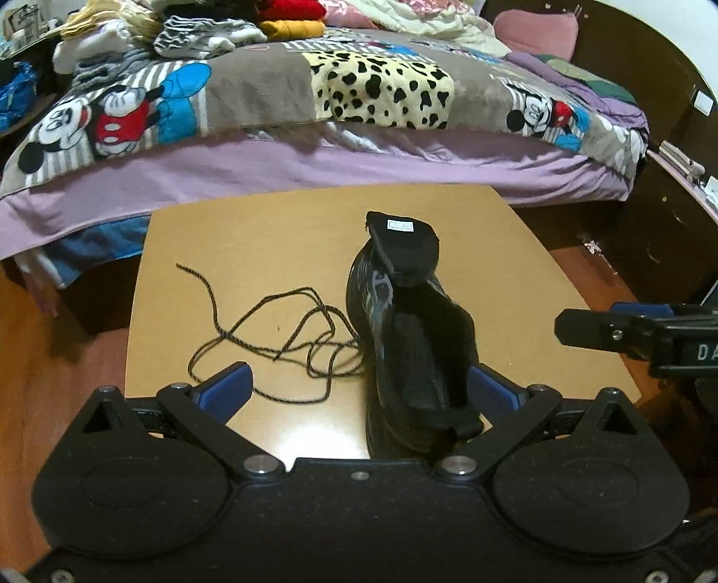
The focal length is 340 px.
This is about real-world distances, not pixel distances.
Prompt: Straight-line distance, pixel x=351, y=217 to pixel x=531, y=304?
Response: I'd say 29.4 centimeters.

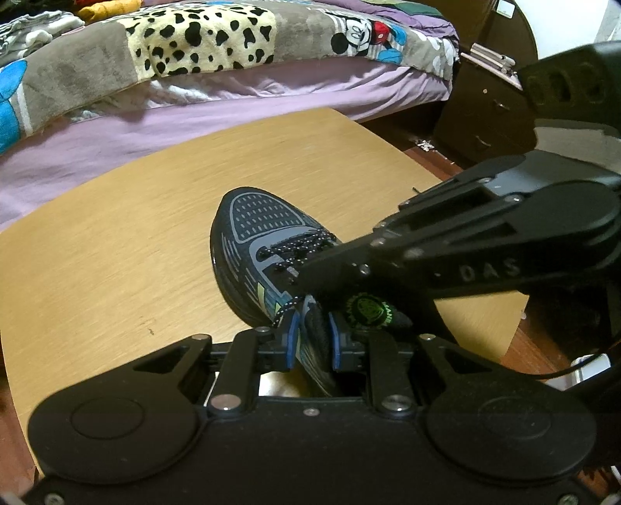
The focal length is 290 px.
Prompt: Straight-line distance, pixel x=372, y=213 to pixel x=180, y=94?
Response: I'd say 36.9 centimeters.

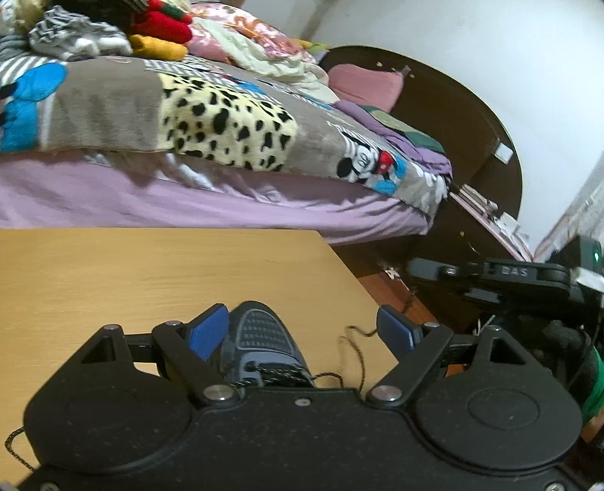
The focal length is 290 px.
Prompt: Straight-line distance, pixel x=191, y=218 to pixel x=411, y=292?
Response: I'd say 111.3 centimeters.

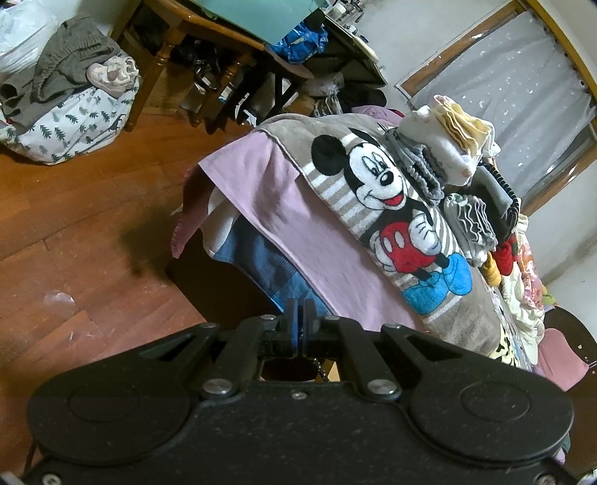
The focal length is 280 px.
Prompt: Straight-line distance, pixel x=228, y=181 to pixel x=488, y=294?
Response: I'd say 57.9 centimeters.

